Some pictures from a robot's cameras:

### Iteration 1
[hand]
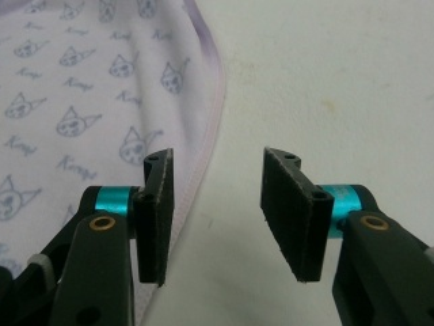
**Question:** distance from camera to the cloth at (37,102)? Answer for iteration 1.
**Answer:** The depth of the cloth at (37,102) is 20.6cm.


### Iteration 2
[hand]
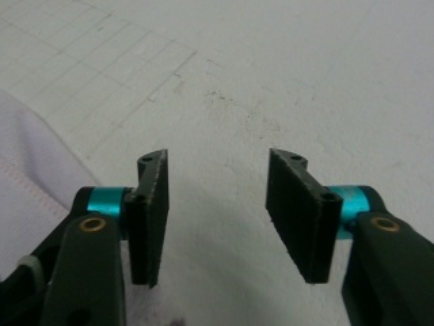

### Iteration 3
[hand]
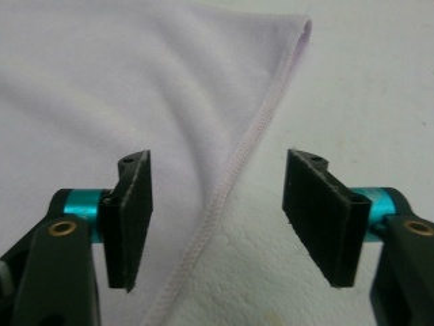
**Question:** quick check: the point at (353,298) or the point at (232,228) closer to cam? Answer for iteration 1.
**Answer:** Of the point at (353,298) and the point at (232,228), the camera is closer to the point at (353,298).


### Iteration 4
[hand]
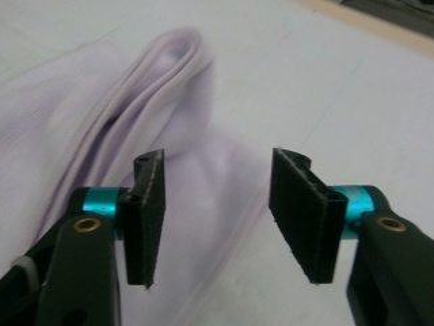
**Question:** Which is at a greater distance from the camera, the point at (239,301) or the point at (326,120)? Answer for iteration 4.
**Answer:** Of the point at (239,301) and the point at (326,120), the one farther from the camera is the point at (326,120).

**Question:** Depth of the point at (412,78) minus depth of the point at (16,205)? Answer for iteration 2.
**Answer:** The depth gap between the point at (16,205) and the farther point at (412,78) is 4.6cm.

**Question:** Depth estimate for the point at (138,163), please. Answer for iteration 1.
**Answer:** In camera coordinates, the point at (138,163) has a depth of 16.5cm.

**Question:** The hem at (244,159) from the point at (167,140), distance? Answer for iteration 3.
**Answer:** Straight-line distance, the hem at (244,159) to the point at (167,140): 4.8cm.

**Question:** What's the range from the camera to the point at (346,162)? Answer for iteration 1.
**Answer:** Judging by eye, the point at (346,162) is 15.3cm from the camera.

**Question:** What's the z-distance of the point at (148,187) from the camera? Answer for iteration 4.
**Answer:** Looking through the camera, the point at (148,187) is about 7.5cm away.

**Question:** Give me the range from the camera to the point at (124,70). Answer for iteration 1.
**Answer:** The distance between the lens and the point at (124,70) is 21.7cm.

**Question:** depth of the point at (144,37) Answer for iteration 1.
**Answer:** From where the picture was taken, the point at (144,37) is about 24.0cm away.

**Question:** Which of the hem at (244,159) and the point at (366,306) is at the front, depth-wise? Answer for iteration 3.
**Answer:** Checking the hem at (244,159) against the point at (366,306), the one with less depth is the point at (366,306).

